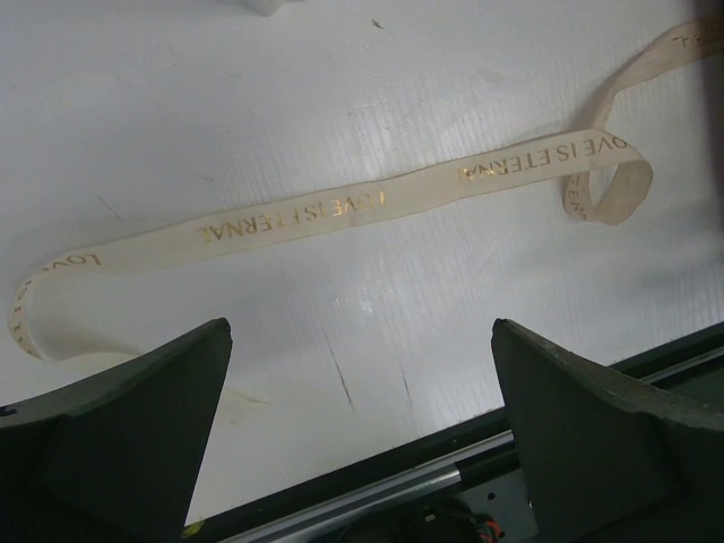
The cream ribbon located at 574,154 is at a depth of two hundred eighty-seven millimetres.
